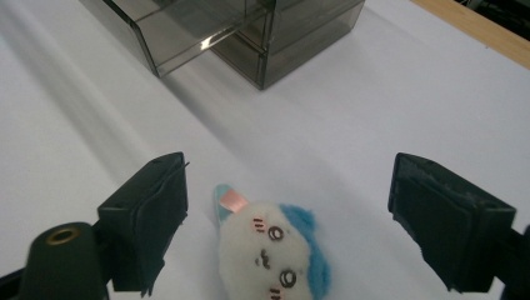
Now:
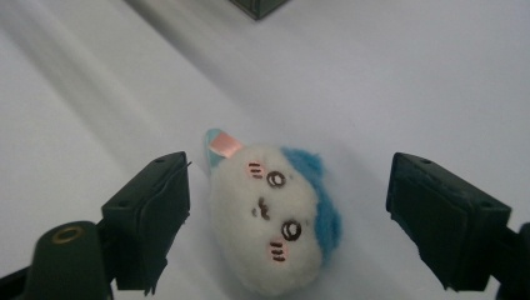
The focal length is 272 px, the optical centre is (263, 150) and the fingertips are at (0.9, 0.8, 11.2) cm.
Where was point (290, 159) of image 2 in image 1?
[287, 215]
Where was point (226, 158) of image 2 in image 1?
[234, 212]
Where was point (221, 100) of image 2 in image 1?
[229, 159]
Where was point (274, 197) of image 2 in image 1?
[274, 249]
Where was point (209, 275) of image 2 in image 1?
out of view
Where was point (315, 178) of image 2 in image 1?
[308, 232]
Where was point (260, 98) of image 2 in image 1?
[263, 158]
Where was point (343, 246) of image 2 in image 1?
[332, 293]
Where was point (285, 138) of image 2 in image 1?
[284, 196]
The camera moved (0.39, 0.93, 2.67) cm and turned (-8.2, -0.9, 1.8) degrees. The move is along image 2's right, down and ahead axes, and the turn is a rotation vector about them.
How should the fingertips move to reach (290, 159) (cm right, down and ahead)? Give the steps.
In image 1: (287, 215)
Lens distortion: small
Without the rotation = (287, 215) rotated by (8.2, 0.9, -1.8) degrees = (292, 174)
Parallax in y = 174 - 159 = 15 px
Pixels from centre = 174 - 150 = 24 px
Depth = (focal length * move down - pixels from centre * move ahead) / parallax = (272 * 0.93 - 24 * 2.67) / 15 = (252.96 - 64.08) / 15 = 188.88 / 15 = 12.6 cm
Right of the camera = (x - centre x) * depth / focal length = (290 - 263) * 12.6 / 272 = 1.3 cm
Down from the camera = (y - centre y) * depth / focal length = (159 - 150) * 12.6 / 272 = 0.4 cm
Offset = (right, down, depth) - fingertips = (1.3, 0.4, 12.6) - (0.9, 0.8, 11.2) = (0.4, -0.4, 1.4) cm
Between the fingers? maybe
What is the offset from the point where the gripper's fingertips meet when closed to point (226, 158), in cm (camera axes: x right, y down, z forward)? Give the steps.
In image 1: (234, 212)
Lens distortion: small
Without the rotation = (234, 212) rotated by (8.2, 0.9, -1.8) degrees = (240, 173)
Parallax in y = 173 - 158 = 15 px
Pixels from centre = 173 - 150 = 23 px
Depth = (focal length * move down - pixels from centre * move ahead) / parallax = (272 * 0.93 - 23 * 2.67) / 15 = (252.96 - 61.41) / 15 = 191.55 / 15 = 12.8 cm
Right of the camera = (x - centre x) * depth / focal length = (226 - 263) * 12.8 / 272 = -1.7 cm
Down from the camera = (y - centre y) * depth / focal length = (158 - 150) * 12.8 / 272 = 0.4 cm
Offset = (right, down, depth) - fingertips = (-1.7, 0.4, 12.8) - (0.9, 0.8, 11.2) = (-2.6, -0.4, 1.6) cm
Between the fingers? no
